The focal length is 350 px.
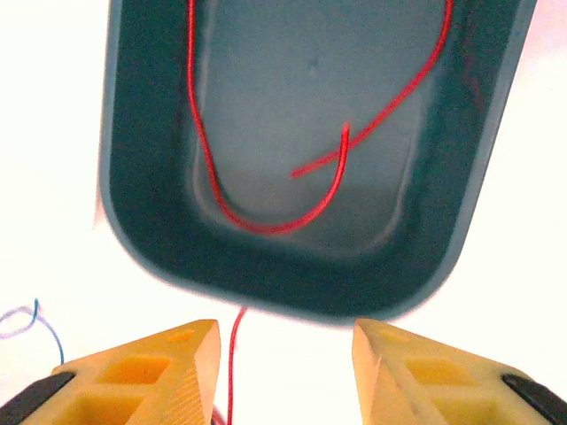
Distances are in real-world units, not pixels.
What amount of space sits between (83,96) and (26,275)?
0.483ft

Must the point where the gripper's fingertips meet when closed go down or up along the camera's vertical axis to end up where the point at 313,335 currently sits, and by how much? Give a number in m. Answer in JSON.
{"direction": "down", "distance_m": 0.047}

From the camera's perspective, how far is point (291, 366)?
9.21 inches

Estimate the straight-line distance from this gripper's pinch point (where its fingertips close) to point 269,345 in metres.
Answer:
0.152

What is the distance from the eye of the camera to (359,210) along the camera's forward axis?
205 millimetres

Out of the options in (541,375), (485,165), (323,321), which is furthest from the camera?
(541,375)

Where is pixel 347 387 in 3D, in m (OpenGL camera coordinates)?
(0.044, -0.115, -0.228)

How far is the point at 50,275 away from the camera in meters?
0.261

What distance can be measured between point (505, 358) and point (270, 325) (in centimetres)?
14.6

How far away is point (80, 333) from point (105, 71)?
0.205m

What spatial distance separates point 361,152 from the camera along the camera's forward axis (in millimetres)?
199

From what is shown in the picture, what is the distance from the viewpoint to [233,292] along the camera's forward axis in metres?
0.167

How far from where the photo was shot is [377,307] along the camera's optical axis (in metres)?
0.155

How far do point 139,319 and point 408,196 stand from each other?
0.667 feet

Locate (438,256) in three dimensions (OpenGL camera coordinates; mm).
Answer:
(65, -18, -144)

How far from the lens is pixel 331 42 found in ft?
0.634

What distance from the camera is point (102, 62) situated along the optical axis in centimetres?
22.2

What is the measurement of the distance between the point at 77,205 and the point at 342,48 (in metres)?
0.204

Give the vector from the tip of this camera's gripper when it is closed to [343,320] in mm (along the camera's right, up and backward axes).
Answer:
(26, -14, -60)

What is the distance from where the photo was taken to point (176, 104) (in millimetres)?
201

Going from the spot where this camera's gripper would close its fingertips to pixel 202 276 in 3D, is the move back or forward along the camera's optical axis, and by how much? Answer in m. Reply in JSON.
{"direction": "forward", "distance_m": 0.081}

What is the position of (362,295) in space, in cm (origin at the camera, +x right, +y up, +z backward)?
(4.0, -4.1, -17.2)

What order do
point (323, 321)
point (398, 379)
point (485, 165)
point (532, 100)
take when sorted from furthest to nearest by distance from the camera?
point (532, 100)
point (323, 321)
point (485, 165)
point (398, 379)

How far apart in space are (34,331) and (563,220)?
1.215 feet

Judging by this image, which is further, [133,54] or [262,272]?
[262,272]

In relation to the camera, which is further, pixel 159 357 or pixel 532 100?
pixel 532 100
